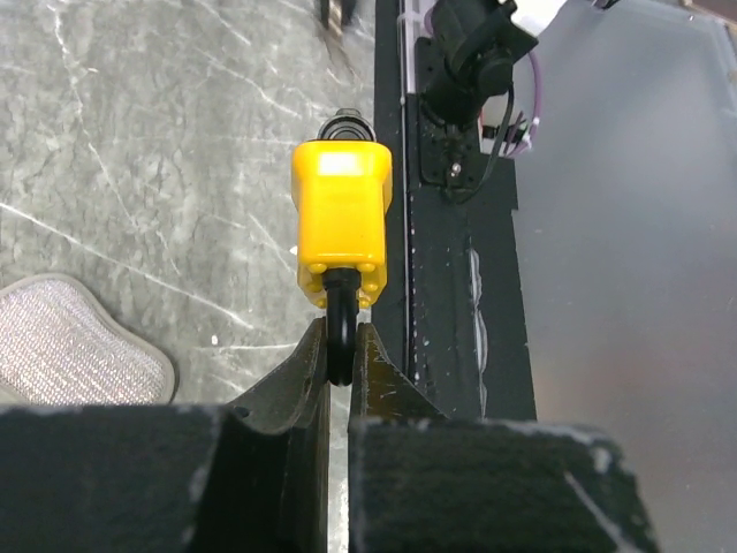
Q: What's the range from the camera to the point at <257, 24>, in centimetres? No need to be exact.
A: Around 49 cm.
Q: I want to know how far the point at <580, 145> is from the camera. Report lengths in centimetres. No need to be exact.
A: Approximately 54 cm.
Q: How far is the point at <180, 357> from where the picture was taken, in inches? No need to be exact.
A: It's roughly 14 in from the lens.
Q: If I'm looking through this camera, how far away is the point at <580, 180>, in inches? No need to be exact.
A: Its depth is about 21 in.
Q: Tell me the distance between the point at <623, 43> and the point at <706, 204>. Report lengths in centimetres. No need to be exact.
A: Approximately 26 cm.
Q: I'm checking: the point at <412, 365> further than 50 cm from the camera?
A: nope
